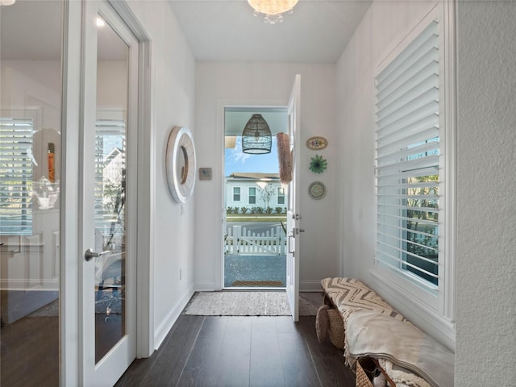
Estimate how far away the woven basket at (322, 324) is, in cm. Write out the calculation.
Opposite edges: (322, 305), (322, 343)
Real size ≈ 31.5 cm
Size in pixels = 343 - 305 = 38 px
Focal length ≈ 280 px
Depth = focal length × real size / size in pixels = 280 × 31.5 / 38 = 232.1 cm
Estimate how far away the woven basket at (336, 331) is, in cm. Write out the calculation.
Opposite edges: (335, 309), (337, 348)
Real size ≈ 31.2 cm
Size in pixels = √((337 - 335)² + (348 - 309)²) = 39 px
Depth = focal length × real size / size in pixels = 280 × 31.2 / 39 = 224.0 cm
